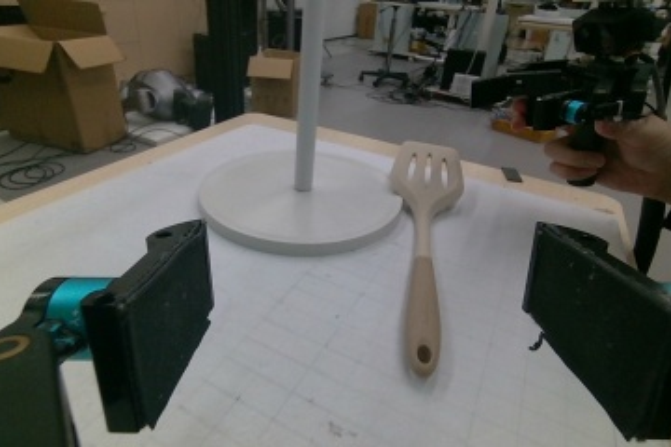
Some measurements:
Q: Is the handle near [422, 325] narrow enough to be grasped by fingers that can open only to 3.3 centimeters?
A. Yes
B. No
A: A.
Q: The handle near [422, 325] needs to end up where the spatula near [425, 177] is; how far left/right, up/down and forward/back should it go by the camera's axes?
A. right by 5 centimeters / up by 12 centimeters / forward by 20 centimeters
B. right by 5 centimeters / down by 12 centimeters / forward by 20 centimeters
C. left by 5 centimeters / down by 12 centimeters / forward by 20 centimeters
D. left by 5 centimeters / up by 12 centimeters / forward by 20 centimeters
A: A.
